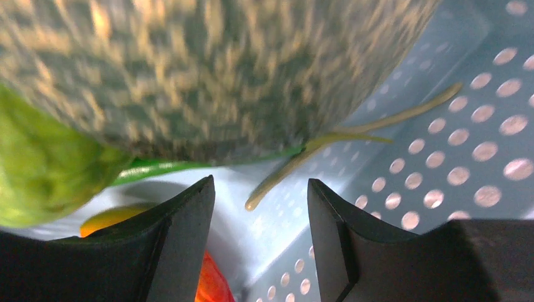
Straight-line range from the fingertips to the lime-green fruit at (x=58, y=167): 9 centimeters.
